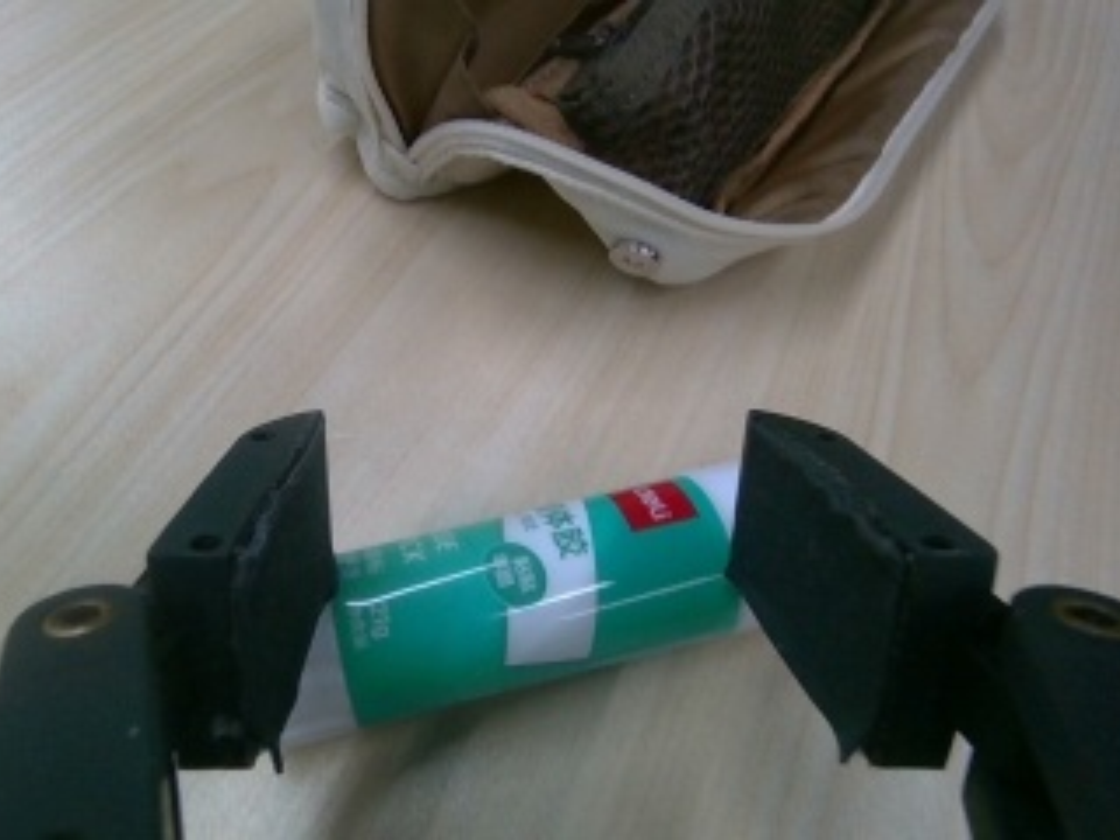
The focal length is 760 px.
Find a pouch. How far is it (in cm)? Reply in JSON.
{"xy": [712, 117], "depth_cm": 15.5}
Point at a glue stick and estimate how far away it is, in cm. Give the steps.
Pixel: (484, 607)
Edge pixels: (490, 522), (530, 685)
Size in pixels = √((530 − 490)² + (685 − 522)²) = 168 px
Actual size ≈ 2.5 cm
Depth = focal length × actual size / size in pixels = 760 × 2.5 / 168 = 11.3 cm
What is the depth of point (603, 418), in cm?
15.3
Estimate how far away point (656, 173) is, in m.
0.150
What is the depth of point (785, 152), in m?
0.199
